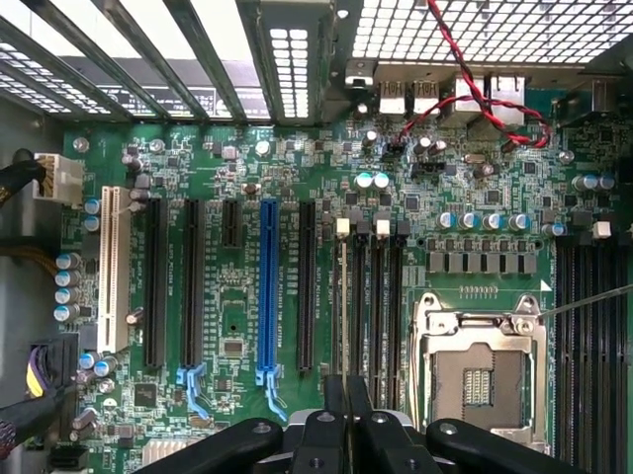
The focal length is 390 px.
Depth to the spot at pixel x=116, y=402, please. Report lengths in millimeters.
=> approx. 213 mm
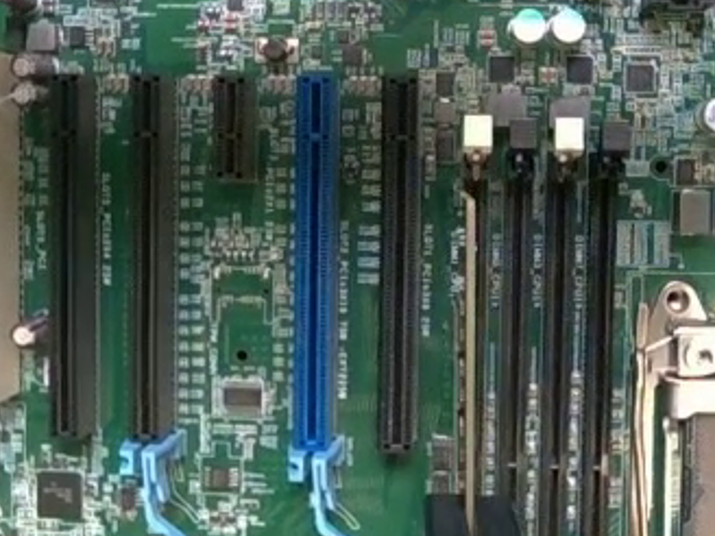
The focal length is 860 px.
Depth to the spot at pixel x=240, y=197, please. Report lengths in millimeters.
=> approx. 218 mm
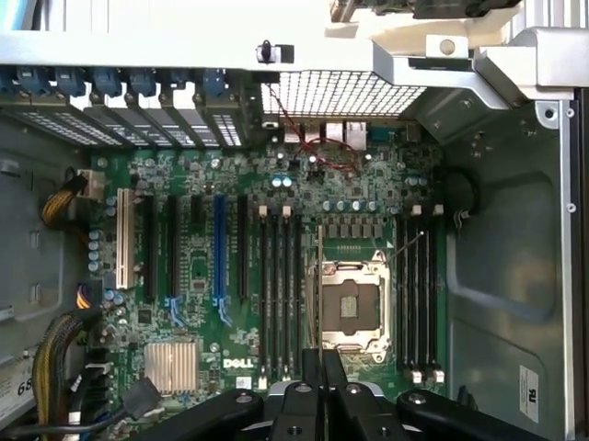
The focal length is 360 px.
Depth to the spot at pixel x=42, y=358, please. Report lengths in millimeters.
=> approx. 237 mm
